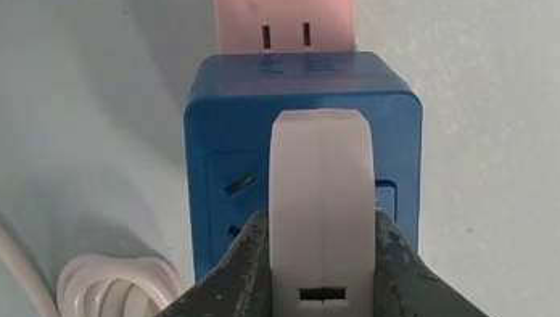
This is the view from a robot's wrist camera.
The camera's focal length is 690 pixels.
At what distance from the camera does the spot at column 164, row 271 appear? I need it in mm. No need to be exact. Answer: Approximately 264 millimetres.
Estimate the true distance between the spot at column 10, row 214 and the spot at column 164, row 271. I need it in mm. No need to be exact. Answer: I get 60 millimetres.
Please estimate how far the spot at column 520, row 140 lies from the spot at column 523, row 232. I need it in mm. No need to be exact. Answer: I get 40 millimetres.
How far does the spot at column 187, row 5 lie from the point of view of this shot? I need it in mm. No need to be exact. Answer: I'd estimate 244 millimetres.
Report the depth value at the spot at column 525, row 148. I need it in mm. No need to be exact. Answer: Close to 271 millimetres.
